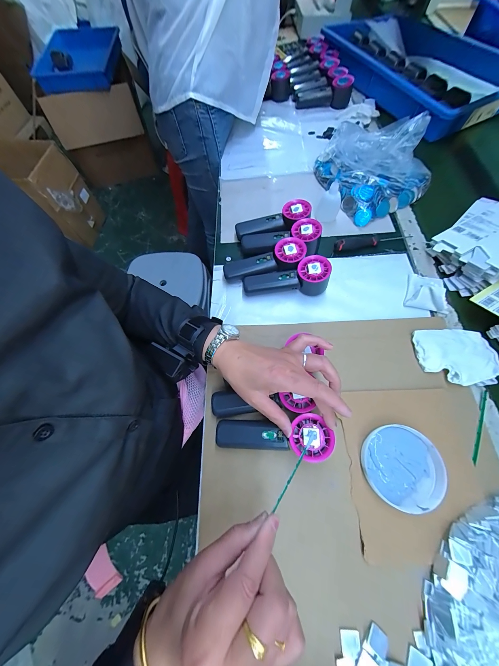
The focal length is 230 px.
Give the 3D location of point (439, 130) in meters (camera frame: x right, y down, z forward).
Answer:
(0.511, -0.542, 0.618)

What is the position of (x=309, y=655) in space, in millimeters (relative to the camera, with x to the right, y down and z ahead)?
(67, 357, 255)

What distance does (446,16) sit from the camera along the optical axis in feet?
3.32

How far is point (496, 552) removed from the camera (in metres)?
0.26

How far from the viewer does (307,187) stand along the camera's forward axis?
1.820 ft

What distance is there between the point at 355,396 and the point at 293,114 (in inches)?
33.59

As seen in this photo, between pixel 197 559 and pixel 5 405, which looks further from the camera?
pixel 197 559

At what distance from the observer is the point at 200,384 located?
0.43m

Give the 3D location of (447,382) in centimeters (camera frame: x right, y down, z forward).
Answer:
(30.9, 7.7, 36.0)

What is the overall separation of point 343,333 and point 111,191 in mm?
1983

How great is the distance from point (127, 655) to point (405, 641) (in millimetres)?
291

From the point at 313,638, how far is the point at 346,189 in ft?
2.39

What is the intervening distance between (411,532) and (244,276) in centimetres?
44.7

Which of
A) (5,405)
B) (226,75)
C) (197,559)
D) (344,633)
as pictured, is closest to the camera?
(5,405)

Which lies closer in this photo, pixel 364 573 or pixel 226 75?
pixel 364 573

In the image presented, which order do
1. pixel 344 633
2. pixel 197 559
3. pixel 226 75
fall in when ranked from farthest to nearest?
1. pixel 226 75
2. pixel 344 633
3. pixel 197 559

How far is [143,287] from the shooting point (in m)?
0.36

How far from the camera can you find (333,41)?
720 mm

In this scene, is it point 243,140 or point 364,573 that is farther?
point 243,140

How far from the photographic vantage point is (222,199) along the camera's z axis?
0.56m

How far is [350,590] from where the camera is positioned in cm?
27.3

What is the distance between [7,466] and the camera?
14.7 cm

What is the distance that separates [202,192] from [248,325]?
525 millimetres
